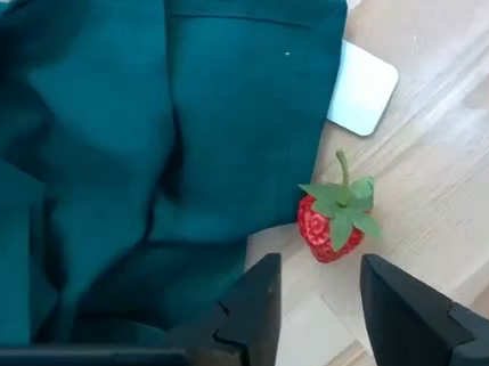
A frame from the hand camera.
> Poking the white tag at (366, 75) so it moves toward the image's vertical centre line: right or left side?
right
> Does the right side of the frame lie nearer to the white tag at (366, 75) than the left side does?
yes
